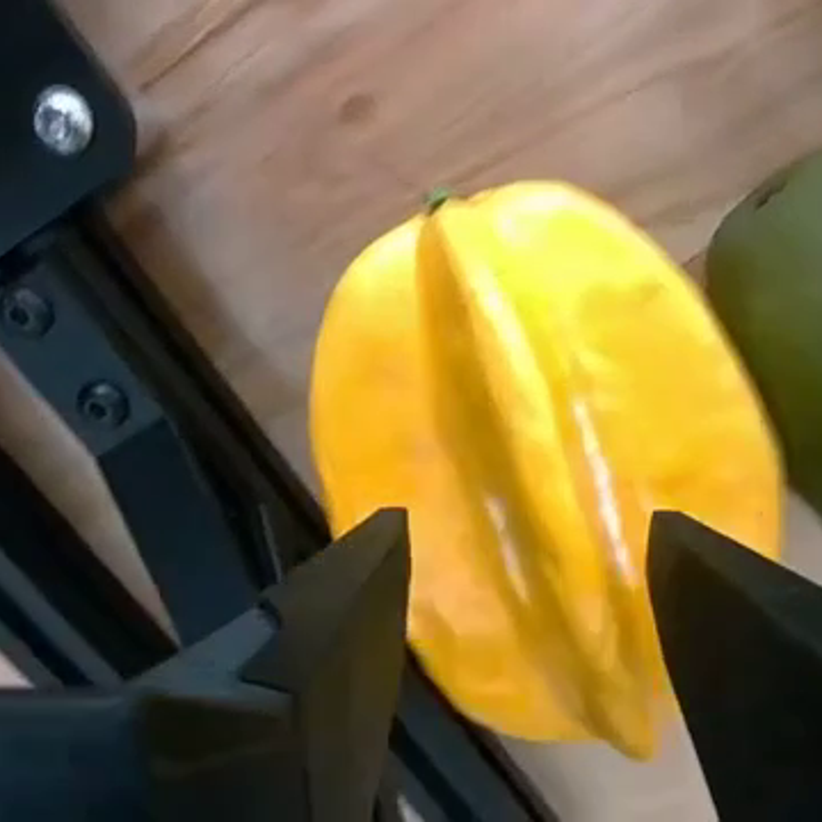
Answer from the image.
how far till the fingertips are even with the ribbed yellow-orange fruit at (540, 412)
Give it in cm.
1.1 cm ahead.
